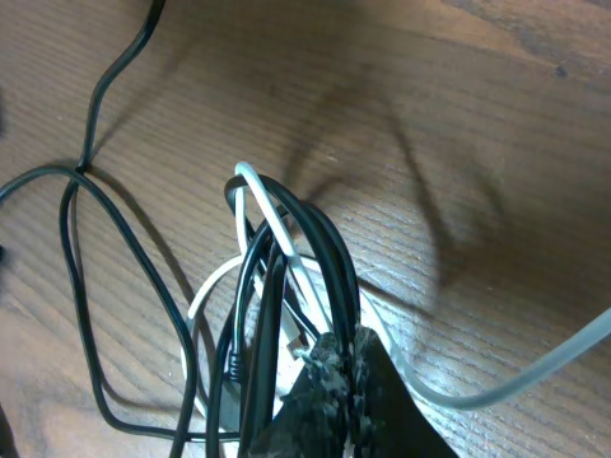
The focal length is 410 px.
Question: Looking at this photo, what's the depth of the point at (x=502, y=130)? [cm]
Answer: about 12.9 cm

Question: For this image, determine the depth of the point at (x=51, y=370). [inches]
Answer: about 8.1 in

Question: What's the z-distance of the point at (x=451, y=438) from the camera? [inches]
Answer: about 5.2 in

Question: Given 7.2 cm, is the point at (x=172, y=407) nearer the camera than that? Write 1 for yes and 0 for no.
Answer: 0

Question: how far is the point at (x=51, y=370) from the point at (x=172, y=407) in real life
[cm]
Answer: about 7.2 cm

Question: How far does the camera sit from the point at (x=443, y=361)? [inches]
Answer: about 5.3 in

